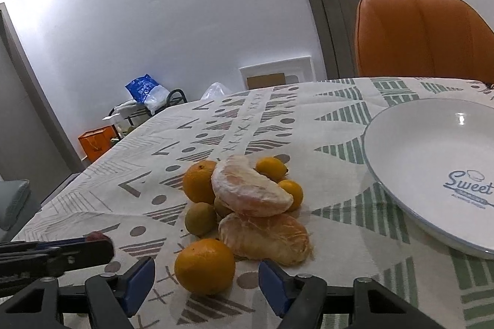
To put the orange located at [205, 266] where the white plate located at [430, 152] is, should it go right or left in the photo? Right.
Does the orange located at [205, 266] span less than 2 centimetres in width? No.
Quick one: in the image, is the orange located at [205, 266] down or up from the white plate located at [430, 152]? Down.
